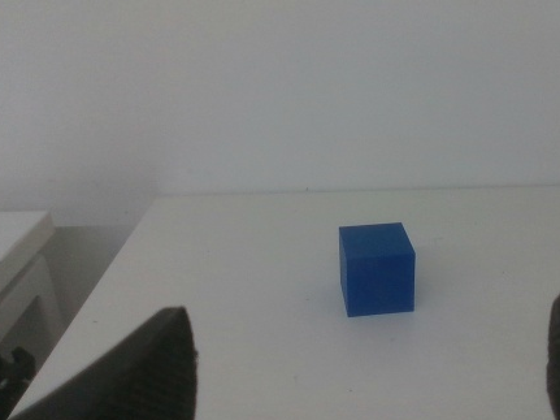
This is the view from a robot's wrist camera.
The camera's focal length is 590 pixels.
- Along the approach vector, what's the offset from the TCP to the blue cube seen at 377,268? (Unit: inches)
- Around 11.4 in.
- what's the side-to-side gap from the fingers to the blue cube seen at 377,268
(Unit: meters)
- Right 0.012 m.
